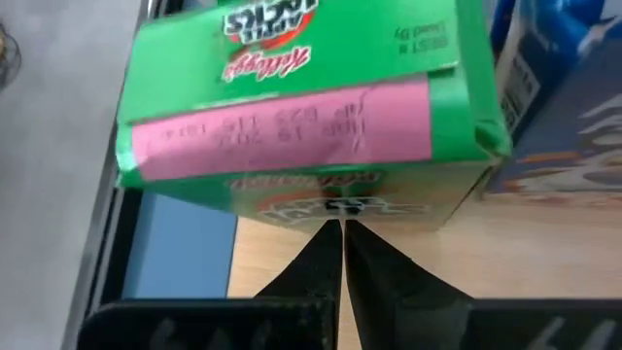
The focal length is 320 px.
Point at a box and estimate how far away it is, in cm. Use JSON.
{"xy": [307, 117], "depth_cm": 6.3}
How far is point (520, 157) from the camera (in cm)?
9.7
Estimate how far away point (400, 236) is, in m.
0.162
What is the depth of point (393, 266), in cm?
7.1
